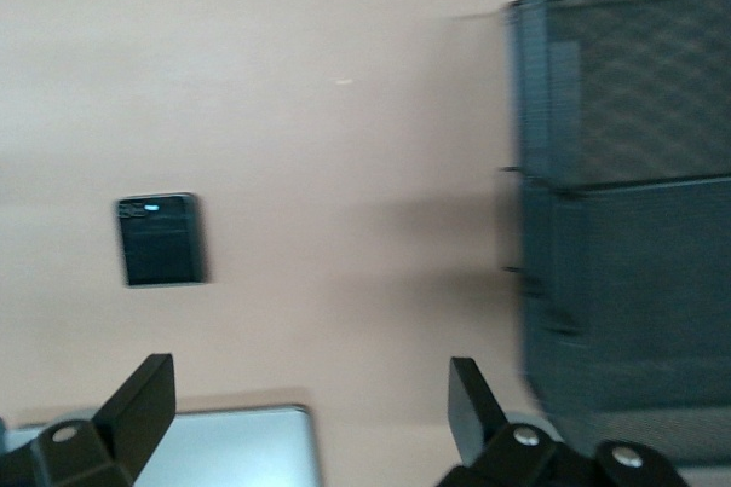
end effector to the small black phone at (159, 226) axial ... 27 cm.
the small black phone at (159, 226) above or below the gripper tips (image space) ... Above.
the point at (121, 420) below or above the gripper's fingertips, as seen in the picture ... Below.
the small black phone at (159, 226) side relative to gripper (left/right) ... Left.
